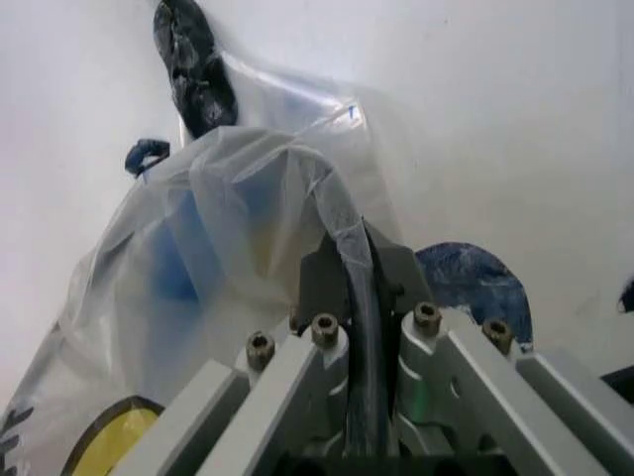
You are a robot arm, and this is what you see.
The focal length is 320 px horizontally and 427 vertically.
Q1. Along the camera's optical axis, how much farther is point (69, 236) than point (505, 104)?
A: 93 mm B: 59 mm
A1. A

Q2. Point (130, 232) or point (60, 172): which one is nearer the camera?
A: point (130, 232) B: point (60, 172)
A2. A

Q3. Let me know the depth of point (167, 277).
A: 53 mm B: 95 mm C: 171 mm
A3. C

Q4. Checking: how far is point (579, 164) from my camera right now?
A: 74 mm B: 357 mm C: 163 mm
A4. B

